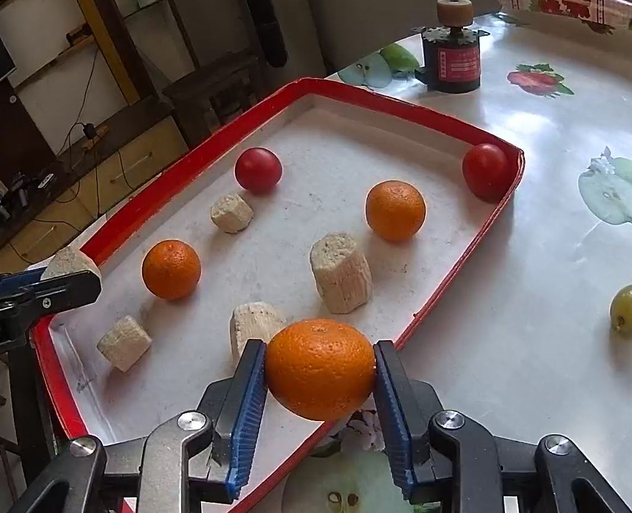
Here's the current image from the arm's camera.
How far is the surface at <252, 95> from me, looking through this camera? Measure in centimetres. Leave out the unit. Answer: 165
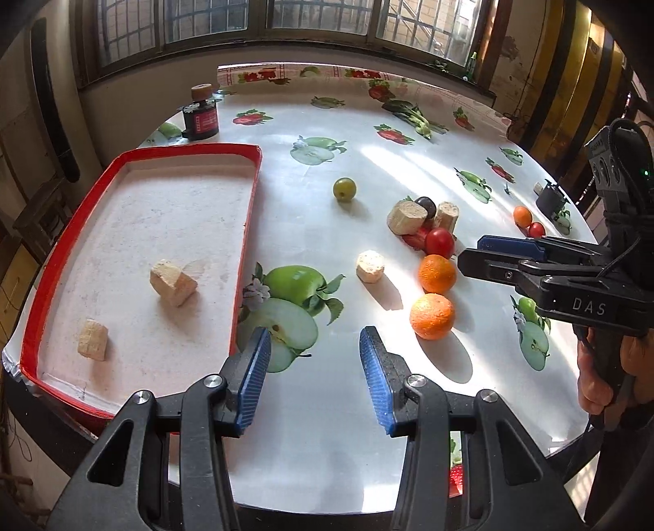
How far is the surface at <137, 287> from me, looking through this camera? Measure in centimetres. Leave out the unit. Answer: 18
